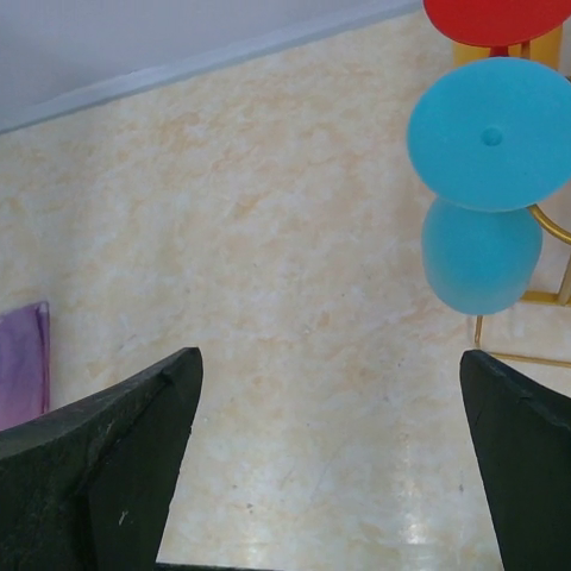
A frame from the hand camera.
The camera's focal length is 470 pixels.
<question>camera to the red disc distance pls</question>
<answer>21.2 centimeters.</answer>
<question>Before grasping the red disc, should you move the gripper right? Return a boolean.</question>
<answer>True</answer>
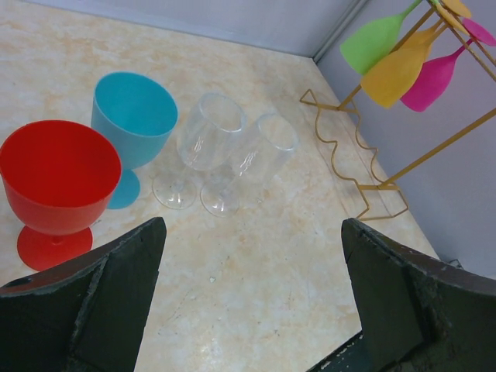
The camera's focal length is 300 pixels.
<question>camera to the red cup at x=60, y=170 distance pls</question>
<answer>27.5 centimeters.</answer>
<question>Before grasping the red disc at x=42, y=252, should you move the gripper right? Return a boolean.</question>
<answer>False</answer>
